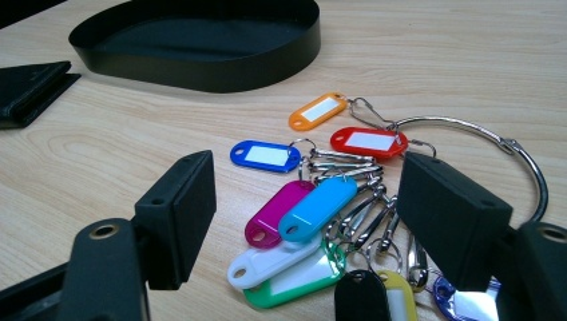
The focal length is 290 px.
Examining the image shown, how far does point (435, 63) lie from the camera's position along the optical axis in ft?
0.779

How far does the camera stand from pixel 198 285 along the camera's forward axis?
0.444 ft

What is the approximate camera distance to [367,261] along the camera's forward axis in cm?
13.0

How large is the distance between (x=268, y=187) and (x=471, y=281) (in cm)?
11.4

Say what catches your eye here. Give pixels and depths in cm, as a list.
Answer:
- tray wall (221,74): 23.5 cm
- tags (314,207): 14.2 cm

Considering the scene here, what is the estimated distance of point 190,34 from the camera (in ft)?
1.162

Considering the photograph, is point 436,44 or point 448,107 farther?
point 436,44

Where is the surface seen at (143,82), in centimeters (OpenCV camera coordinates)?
(-13.7, -7.7, 28.4)

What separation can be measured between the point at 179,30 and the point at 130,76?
11.6cm

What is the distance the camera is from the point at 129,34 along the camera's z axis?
38.3 cm

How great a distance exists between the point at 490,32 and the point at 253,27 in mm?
237

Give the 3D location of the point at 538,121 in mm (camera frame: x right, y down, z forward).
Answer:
(157, -24, 178)

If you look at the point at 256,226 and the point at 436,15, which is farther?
the point at 436,15

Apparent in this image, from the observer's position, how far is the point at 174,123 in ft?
0.746

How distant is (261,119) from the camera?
0.709 ft

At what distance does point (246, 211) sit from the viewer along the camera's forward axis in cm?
16.1

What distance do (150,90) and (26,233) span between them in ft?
0.493

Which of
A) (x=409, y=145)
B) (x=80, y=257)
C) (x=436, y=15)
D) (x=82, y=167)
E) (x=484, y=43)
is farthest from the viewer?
(x=436, y=15)
